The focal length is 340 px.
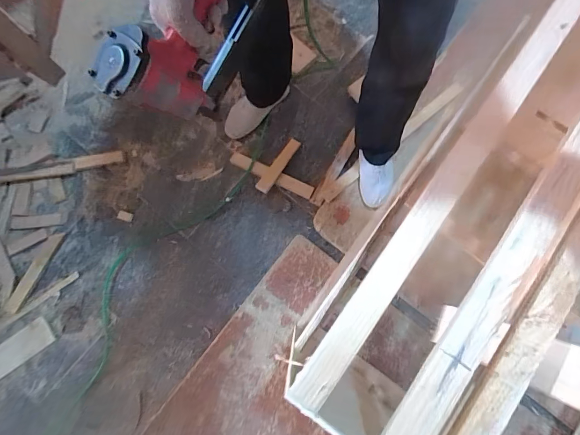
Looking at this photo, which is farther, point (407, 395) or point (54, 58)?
point (54, 58)

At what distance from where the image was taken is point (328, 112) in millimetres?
1073

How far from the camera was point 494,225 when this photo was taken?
0.972m

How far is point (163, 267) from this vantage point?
3.261 feet

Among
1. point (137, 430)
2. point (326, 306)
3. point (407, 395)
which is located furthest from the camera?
point (137, 430)

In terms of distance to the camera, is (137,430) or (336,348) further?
(137,430)

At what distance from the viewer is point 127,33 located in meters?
0.442

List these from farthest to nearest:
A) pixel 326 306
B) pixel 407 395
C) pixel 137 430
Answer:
pixel 137 430 > pixel 326 306 > pixel 407 395

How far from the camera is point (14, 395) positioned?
0.940 m

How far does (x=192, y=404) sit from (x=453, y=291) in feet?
2.571

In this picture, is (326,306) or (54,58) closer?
(326,306)

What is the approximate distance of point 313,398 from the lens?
0.363 m

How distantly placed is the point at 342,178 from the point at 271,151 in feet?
0.764

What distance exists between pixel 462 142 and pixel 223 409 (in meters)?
0.877

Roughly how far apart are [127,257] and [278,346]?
0.500 metres

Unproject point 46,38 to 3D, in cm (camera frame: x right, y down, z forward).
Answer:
(-64.7, -47.6, 92.4)

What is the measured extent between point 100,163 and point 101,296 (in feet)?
1.257

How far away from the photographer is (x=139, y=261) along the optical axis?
989 mm

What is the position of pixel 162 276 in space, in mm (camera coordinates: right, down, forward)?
(-368, 169, 990)

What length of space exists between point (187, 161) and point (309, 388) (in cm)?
83.4

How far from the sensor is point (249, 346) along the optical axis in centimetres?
93.6

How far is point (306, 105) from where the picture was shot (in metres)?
1.073

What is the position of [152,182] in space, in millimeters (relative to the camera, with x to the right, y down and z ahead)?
(-406, -104, 1018)
